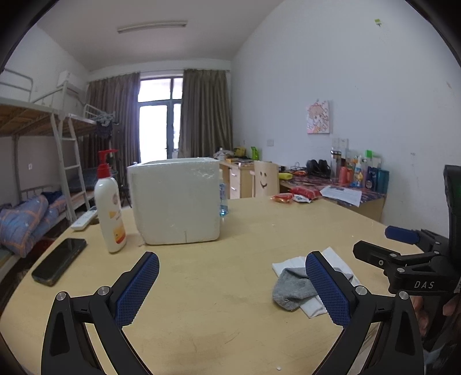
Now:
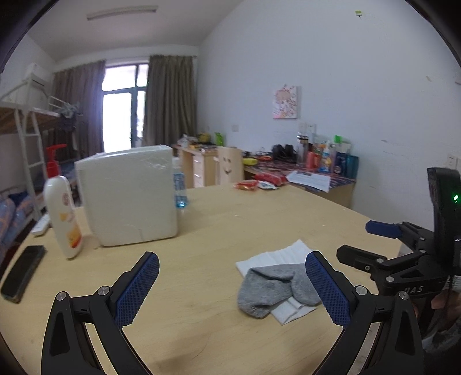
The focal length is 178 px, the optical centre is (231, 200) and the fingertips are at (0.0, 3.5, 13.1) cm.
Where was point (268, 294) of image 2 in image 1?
[299, 290]
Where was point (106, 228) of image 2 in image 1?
[152, 228]
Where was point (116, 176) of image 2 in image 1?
[167, 182]
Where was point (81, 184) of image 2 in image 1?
[132, 186]
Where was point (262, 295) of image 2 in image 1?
[294, 290]
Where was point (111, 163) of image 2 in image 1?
[163, 170]
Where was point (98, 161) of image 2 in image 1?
[150, 167]
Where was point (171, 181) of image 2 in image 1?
[218, 190]
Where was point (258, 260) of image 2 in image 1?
[291, 263]
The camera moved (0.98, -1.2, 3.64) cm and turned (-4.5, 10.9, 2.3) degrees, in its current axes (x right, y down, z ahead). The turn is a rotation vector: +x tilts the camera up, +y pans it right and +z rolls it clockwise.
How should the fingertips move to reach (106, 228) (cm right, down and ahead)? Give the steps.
In image 1: (152, 228)
Lens distortion: too large to triangulate
Estimated depth: about 25.1 cm
Right of the camera: about -21.9 cm
Down from the camera: about 4.8 cm
From the fingertips = (right, down, depth) - fingertips = (-21.9, 4.8, 25.1) - (0.0, 3.5, 13.1) = (-21.9, 1.3, 12.0) cm
Is that point where the fingertips would close? no
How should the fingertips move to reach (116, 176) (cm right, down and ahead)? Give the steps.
In image 1: (167, 182)
Lens distortion: too large to triangulate
Estimated depth: about 23.4 cm
Right of the camera: about -18.1 cm
Down from the camera: about -3.8 cm
From the fingertips = (right, down, depth) - fingertips = (-18.1, -3.8, 23.4) - (0.0, 3.5, 13.1) = (-18.1, -7.3, 10.3) cm
Is that point where the fingertips would close? no
